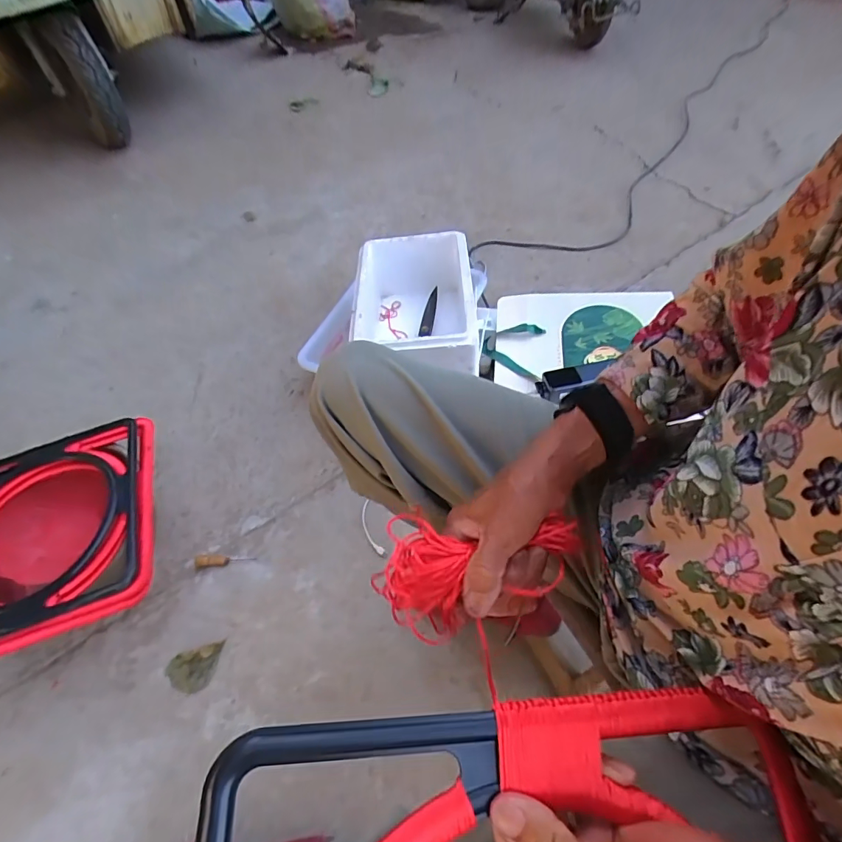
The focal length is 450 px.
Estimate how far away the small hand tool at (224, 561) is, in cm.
79.8
